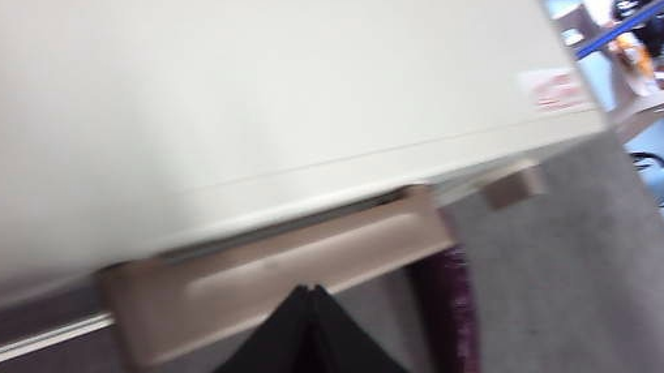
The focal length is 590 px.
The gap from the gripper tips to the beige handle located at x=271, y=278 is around 2.2in.
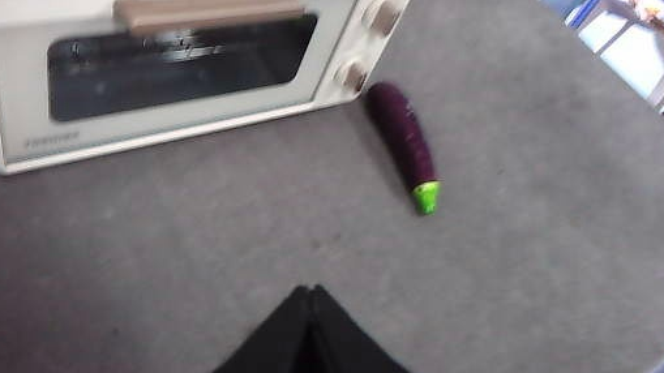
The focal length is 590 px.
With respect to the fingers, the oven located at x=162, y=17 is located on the left.
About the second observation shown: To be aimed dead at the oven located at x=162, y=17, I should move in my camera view up.
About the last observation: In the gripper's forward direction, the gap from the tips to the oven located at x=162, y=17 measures 11.2in.
